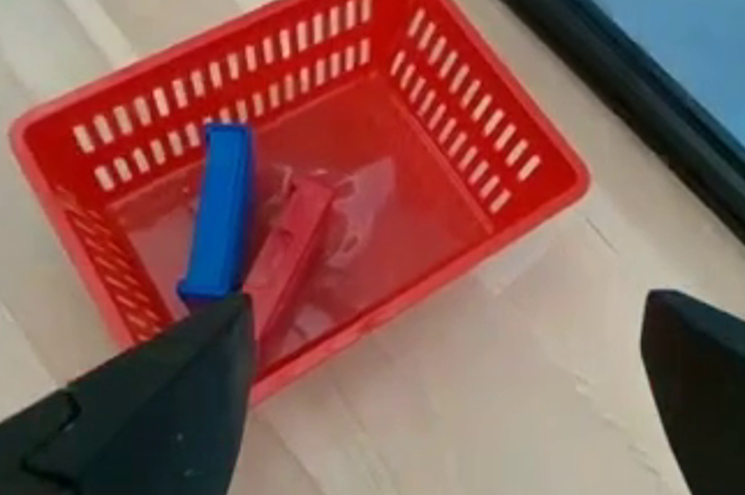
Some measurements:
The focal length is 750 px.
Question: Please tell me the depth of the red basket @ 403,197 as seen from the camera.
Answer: In camera coordinates, the red basket @ 403,197 has a depth of 29.4 centimetres.

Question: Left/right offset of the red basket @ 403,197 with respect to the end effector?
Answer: The left/right gap between the gripper fingers and the red basket @ 403,197 measures 0.5 centimetres left.

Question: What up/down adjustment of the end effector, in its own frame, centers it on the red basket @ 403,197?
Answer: The up/down offset of the red basket @ 403,197 from the tool axis, in the gripper frame, is 4.8 centimetres down.

